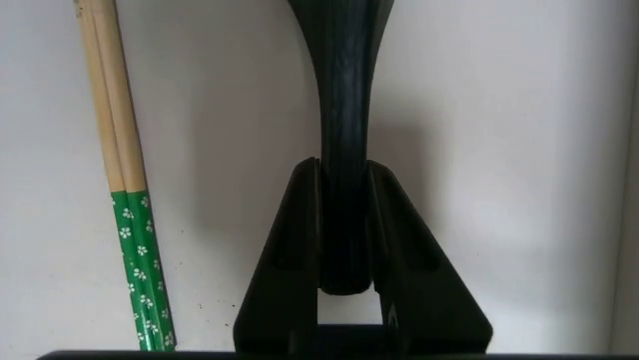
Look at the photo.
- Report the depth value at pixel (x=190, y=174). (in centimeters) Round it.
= 15
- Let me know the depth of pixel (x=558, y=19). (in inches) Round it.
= 5
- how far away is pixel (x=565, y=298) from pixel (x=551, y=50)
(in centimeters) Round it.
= 12
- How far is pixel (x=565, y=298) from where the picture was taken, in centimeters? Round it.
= 16
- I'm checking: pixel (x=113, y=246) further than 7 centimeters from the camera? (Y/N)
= Y
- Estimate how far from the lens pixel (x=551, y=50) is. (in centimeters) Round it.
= 13
